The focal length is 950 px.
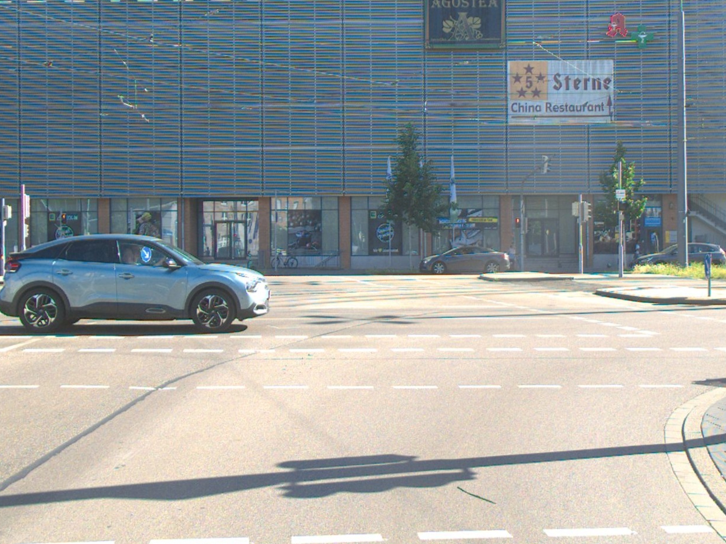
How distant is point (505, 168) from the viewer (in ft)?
203

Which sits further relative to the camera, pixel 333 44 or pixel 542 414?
pixel 333 44

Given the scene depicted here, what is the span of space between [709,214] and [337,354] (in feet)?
184

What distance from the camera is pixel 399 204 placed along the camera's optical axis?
53.6 meters

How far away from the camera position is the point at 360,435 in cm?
772

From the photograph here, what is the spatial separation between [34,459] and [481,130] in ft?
187

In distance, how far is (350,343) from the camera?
1380 cm

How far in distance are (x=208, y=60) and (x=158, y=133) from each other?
5.69 m

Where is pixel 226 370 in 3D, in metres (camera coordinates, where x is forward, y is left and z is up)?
(11.35, 1.62, -1.11)

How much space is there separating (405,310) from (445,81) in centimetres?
4388

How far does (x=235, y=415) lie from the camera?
8.47 meters

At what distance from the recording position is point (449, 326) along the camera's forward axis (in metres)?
16.5

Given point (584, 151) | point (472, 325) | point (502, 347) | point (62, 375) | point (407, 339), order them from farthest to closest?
point (584, 151) → point (472, 325) → point (407, 339) → point (502, 347) → point (62, 375)

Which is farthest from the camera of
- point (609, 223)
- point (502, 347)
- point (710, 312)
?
point (609, 223)

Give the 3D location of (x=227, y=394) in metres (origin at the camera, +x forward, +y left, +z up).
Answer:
(9.56, 1.35, -1.16)

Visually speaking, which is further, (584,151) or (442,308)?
(584,151)

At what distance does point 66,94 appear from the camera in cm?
6368

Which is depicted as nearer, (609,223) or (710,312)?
(710,312)

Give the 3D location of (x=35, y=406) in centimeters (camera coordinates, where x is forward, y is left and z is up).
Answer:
(878, 297, -116)

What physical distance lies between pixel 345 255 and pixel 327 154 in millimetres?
6501

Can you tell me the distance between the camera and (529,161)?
2434 inches

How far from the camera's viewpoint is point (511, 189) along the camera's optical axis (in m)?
62.0

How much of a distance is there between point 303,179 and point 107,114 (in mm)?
13639
